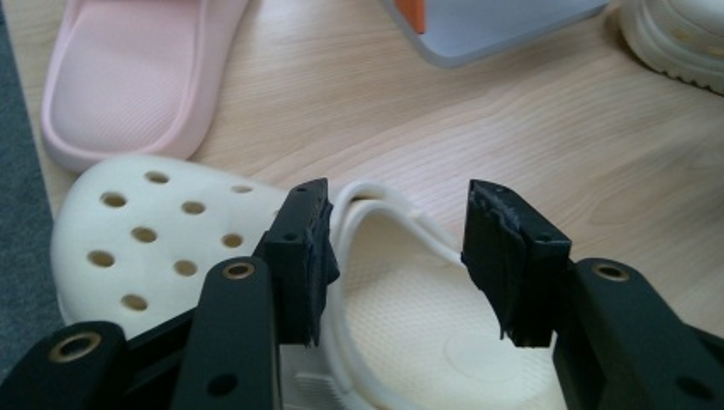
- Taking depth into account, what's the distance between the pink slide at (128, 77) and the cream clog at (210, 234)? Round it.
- 0.12 meters
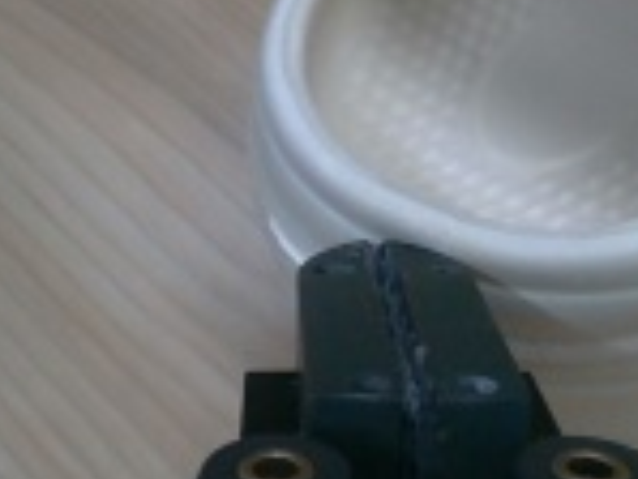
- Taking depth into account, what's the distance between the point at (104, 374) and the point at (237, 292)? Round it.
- 0.03 meters
